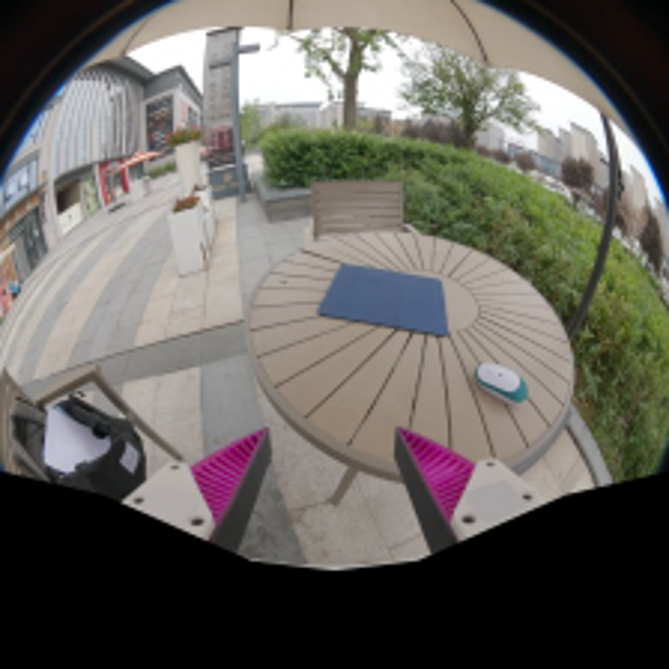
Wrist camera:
Q1. Find the depth of the point at <213, 303>. Use feet.
A1. 5.9

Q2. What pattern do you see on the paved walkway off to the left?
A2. Light and dark stripes

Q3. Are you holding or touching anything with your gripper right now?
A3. No, my gripper is open and empty.

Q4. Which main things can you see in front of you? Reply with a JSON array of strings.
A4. ["round table", "dark blue flat mat or folder", "white and teal computer mouse", "chairs", "black bag", "hedge", "white planters", "trees", "buildings", "umbrella canopy"]

